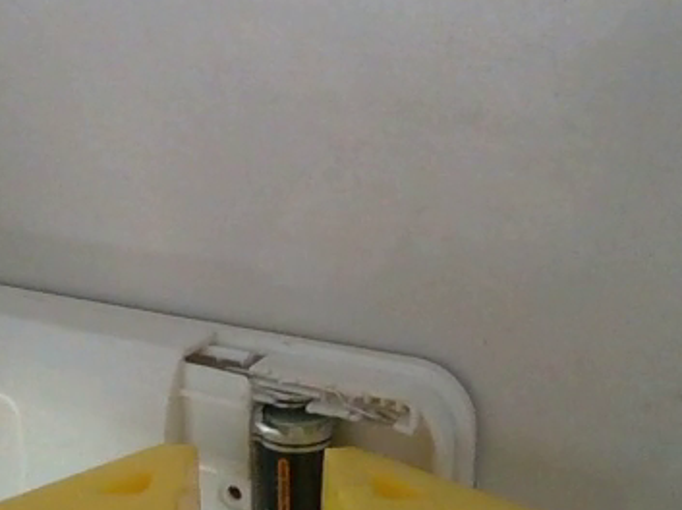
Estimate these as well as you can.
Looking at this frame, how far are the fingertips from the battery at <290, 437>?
I'd put it at 7 millimetres.
